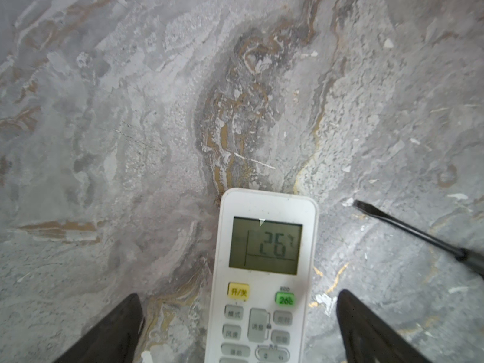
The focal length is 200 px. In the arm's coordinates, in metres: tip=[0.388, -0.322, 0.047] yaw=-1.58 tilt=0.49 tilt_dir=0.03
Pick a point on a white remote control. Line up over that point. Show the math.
White remote control: at (267, 226)
Where the gripper would land: (236, 285)
Offset right in the picture ~ 0.017 m
Offset up in the picture ~ 0.031 m
Picture right, in the arm's axes = (cos(yaw), sin(yaw)) = (cos(-1.58), sin(-1.58)) = (-0.009, -1.000)
Picture up, in the arm's axes = (-sin(yaw), cos(yaw)) = (1.000, -0.009)
Move = offset right * picture right + offset up * picture up = 0.017 * (-0.009, -1.000) + 0.031 * (1.000, -0.009) = (0.031, -0.017) m
Target = tip + move = (0.388, -0.322) + (0.031, -0.017) = (0.419, -0.339) m
Length of the move = sqrt(0.031**2 + (-0.017)**2) = 0.035 m
Lined up to begin with (within 0.02 m)? 0.035 >= 0.02, so no
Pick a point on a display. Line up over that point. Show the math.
Display: at (265, 246)
Where the gripper would land: (236, 285)
Offset right in the picture ~ 0.016 m
Offset up in the picture ~ 0.020 m
Picture right, in the arm's axes = (cos(yaw), sin(yaw)) = (cos(-1.58), sin(-1.58)) = (-0.009, -1.000)
Picture up, in the arm's axes = (-sin(yaw), cos(yaw)) = (1.000, -0.009)
Move = offset right * picture right + offset up * picture up = 0.016 * (-0.009, -1.000) + 0.020 * (1.000, -0.009) = (0.020, -0.016) m
Target = tip + move = (0.388, -0.322) + (0.020, -0.016) = (0.408, -0.338) m
Length of the move = sqrt(0.020**2 + (-0.016)**2) = 0.026 m
Lined up to begin with (within 0.02 m)? 0.026 >= 0.02, so no
